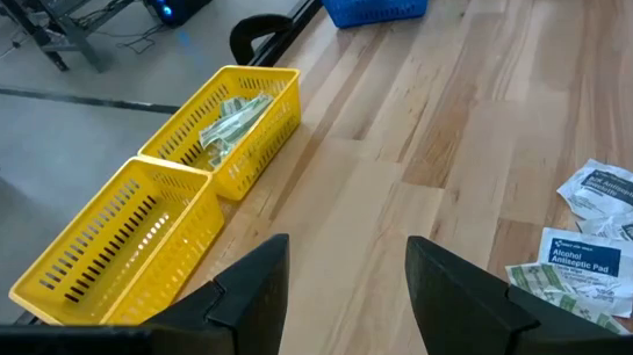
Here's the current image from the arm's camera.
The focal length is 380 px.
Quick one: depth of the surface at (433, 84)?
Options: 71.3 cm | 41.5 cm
41.5 cm
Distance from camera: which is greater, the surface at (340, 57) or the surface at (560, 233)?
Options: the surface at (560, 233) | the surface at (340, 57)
the surface at (340, 57)
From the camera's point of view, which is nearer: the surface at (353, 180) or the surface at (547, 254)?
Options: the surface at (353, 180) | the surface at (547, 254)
the surface at (547, 254)
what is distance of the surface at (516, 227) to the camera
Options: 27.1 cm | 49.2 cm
27.1 cm
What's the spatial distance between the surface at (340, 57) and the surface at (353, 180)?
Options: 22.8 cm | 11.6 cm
22.8 cm
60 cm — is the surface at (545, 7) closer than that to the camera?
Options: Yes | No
Yes
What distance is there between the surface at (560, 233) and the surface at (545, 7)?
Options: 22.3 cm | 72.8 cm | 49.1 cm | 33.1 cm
33.1 cm
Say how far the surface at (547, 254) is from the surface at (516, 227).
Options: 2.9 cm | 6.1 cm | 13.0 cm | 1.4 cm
2.9 cm
